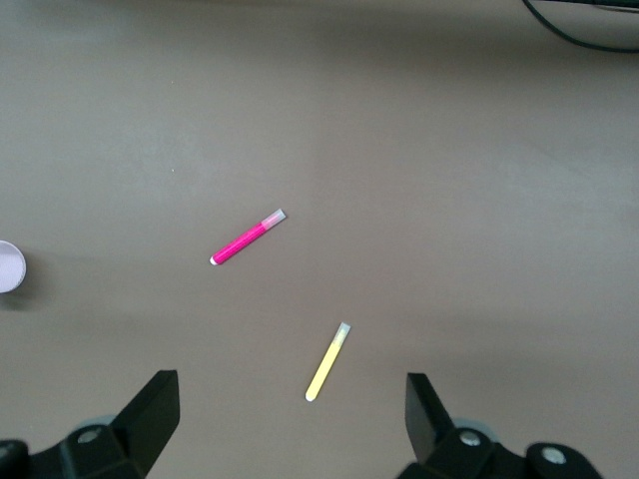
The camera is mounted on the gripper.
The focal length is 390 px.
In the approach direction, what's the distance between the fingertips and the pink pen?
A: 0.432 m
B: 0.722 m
A
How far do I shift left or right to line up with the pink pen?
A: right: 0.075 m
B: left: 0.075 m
B
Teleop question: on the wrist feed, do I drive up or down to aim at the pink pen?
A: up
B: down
A
